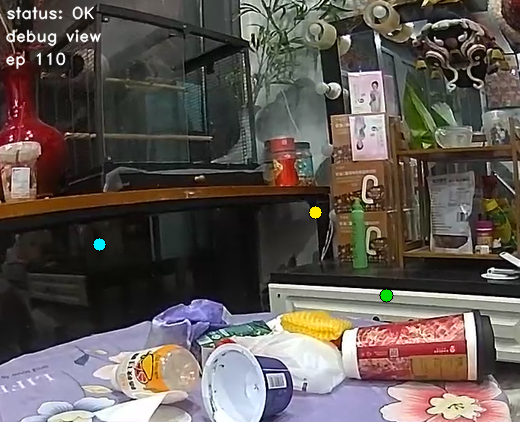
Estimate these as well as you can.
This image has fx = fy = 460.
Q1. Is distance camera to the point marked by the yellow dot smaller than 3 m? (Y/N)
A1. Y

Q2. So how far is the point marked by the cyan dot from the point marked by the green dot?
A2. 1.601 m

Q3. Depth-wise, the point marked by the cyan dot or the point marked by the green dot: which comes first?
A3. The point marked by the green dot

